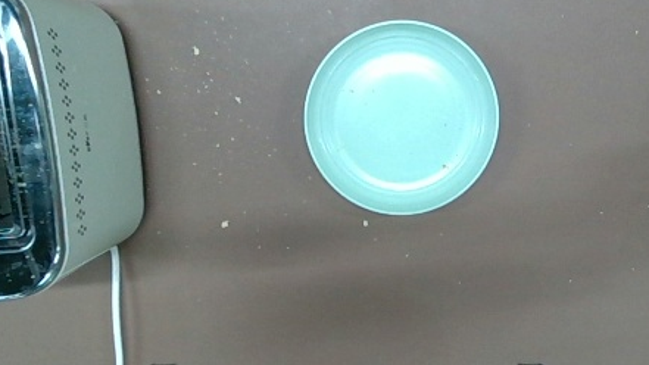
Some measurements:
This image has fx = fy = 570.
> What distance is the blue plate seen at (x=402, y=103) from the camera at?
about 23.5 inches
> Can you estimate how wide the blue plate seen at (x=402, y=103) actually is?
about 7.8 inches
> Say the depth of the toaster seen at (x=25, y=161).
about 16.5 inches
